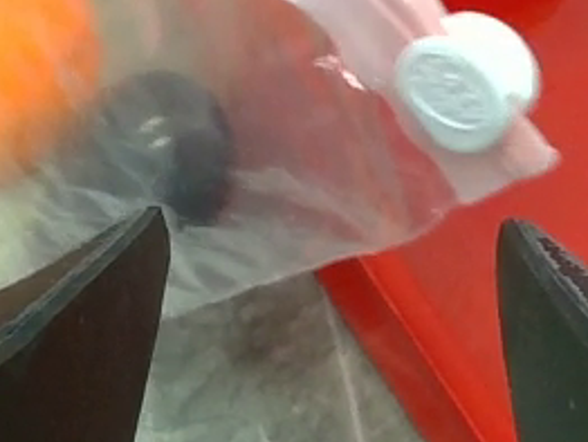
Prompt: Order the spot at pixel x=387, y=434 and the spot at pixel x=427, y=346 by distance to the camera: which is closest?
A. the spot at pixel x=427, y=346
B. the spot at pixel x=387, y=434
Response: A.

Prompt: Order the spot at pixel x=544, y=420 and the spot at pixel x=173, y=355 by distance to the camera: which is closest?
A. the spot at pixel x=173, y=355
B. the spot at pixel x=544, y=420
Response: B.

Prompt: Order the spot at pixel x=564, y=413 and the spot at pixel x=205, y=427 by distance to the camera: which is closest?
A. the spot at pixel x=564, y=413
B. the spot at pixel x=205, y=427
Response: A.

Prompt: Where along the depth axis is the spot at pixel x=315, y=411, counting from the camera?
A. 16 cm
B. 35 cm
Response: B.

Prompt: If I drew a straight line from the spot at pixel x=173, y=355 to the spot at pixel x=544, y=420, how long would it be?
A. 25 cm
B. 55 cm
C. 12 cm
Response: A.

